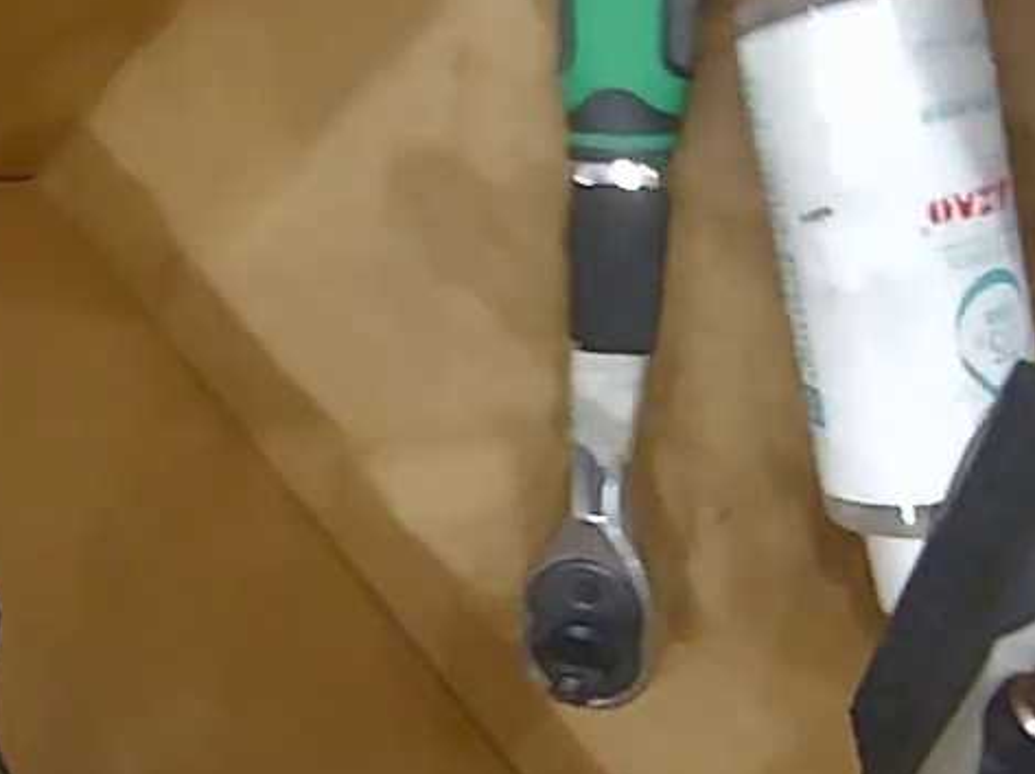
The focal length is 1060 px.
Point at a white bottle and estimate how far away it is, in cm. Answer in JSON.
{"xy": [891, 232], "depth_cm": 17.4}
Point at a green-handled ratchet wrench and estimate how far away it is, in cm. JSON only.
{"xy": [626, 95], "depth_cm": 19.3}
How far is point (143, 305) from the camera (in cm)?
26.1
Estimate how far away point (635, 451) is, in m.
0.231
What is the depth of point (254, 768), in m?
0.203
